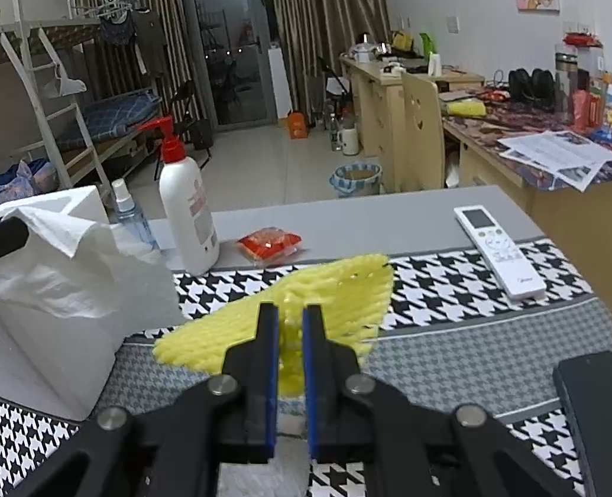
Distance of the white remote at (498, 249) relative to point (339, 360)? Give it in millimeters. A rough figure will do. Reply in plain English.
It comes to 365mm.
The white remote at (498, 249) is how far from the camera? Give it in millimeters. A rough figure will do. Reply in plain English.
Close to 387mm.
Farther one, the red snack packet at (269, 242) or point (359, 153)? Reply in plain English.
Looks like point (359, 153).
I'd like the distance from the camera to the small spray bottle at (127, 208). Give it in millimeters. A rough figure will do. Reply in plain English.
436mm.
